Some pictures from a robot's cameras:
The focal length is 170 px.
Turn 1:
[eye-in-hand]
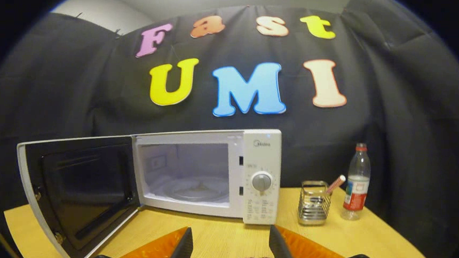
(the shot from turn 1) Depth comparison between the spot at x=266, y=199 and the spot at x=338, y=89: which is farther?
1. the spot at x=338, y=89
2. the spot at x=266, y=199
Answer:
1. the spot at x=338, y=89
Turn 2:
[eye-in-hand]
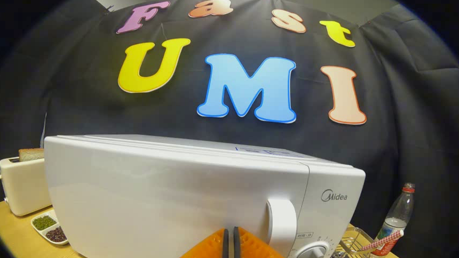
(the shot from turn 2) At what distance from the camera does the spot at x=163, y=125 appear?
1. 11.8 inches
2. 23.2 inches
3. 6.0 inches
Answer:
2. 23.2 inches
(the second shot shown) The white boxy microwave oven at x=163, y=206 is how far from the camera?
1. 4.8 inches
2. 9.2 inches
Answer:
1. 4.8 inches
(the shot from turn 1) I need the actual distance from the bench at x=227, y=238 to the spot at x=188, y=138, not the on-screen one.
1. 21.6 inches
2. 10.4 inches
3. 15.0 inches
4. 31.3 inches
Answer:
2. 10.4 inches
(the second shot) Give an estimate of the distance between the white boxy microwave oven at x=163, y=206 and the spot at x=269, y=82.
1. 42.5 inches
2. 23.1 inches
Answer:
2. 23.1 inches
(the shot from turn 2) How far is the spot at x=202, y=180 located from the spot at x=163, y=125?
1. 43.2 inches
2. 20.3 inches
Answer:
2. 20.3 inches
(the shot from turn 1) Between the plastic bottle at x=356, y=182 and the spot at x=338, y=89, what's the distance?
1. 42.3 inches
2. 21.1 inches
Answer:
2. 21.1 inches
